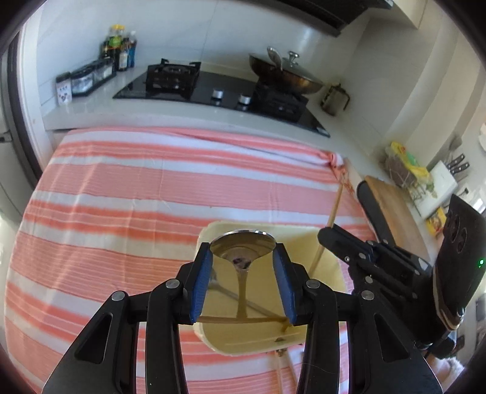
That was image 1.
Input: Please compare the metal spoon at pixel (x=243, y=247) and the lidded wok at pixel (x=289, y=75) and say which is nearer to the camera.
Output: the metal spoon
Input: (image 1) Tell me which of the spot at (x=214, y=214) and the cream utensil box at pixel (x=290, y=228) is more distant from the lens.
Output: the spot at (x=214, y=214)
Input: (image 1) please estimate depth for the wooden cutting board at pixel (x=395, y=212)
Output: 408 millimetres
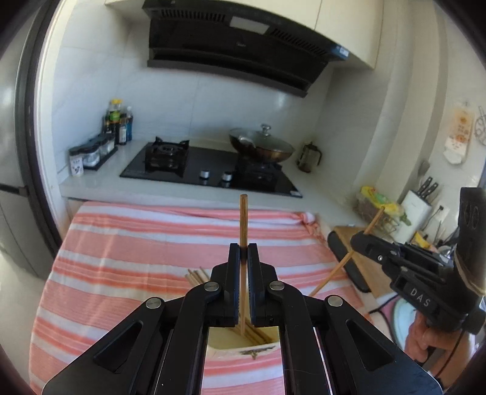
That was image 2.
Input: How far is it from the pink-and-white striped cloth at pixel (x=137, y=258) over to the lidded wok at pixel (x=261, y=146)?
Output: 583 millimetres
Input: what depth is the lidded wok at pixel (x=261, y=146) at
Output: 711 millimetres
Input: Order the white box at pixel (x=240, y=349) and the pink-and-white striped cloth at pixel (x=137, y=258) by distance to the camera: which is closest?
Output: the white box
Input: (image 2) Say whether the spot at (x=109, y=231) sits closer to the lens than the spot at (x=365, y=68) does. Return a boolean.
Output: true
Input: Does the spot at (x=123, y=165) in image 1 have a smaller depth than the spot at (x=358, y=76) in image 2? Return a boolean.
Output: true
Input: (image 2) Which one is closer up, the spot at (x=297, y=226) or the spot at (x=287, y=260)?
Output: the spot at (x=287, y=260)
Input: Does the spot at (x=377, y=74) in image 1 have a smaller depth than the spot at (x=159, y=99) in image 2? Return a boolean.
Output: true
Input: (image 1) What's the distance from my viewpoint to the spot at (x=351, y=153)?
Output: 590 millimetres
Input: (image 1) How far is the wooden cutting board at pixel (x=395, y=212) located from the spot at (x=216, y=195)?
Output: 499 millimetres
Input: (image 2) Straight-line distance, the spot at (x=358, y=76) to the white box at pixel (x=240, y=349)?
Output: 1184 millimetres
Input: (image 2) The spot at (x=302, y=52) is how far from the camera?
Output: 652 millimetres
